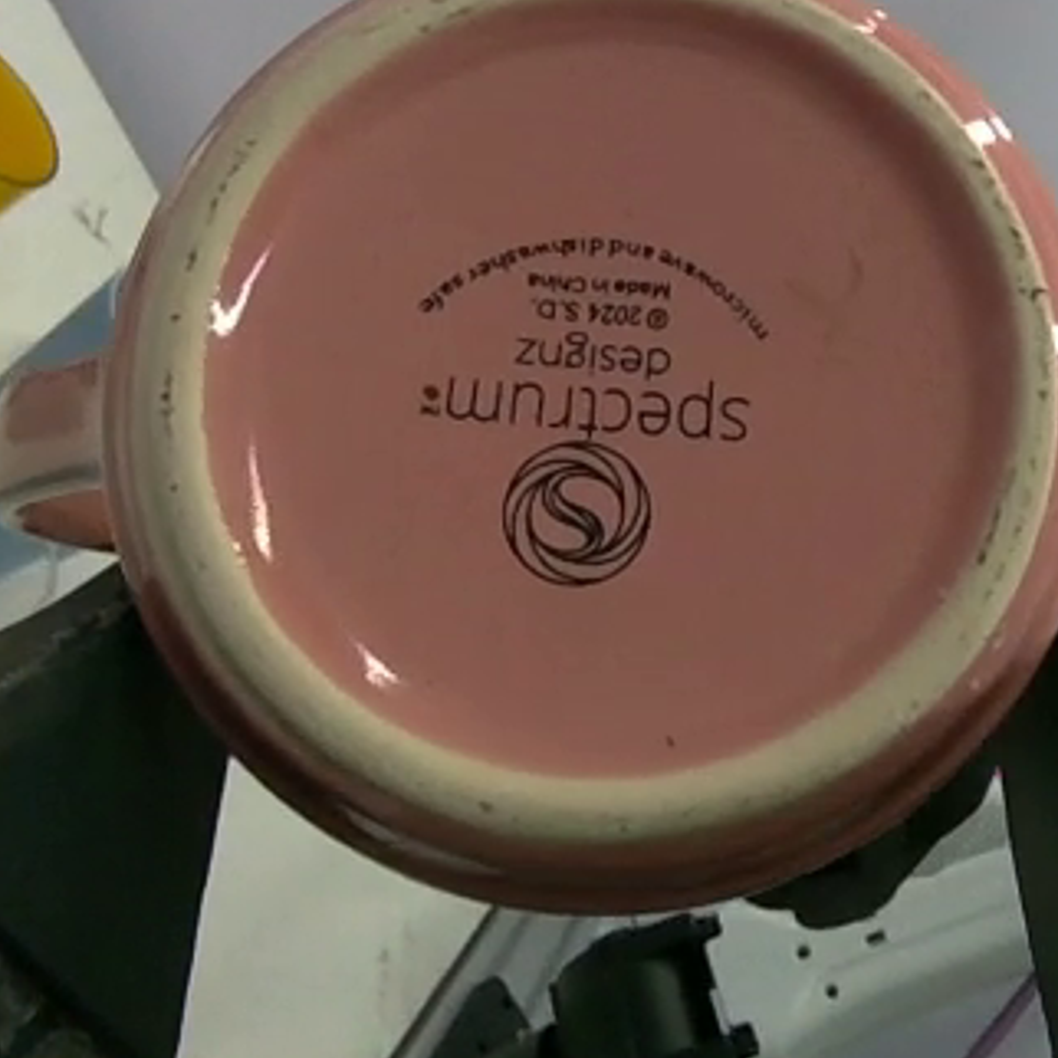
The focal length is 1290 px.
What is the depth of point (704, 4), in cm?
11.0
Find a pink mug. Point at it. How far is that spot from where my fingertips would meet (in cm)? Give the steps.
Where the fingertips would meet: at (616, 593), depth ≈ 14.8 cm
Pink mug: at (583, 438), depth ≈ 10.0 cm
Ahead = object depth - fingertip depth = 10.0 - 14.8 = -4.8 cm
Right of the fingertips ≈ 0.0 cm
Down from the fingertips ≈ -2.0 cm
Straight-line distance = sqrt(ahead^2 + right^2 + down^2) = sqrt((-4.8)^2 + 0.0^2 + (-2.0)^2) = 5.2 cm
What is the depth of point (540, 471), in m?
0.099
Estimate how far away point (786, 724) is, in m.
0.093
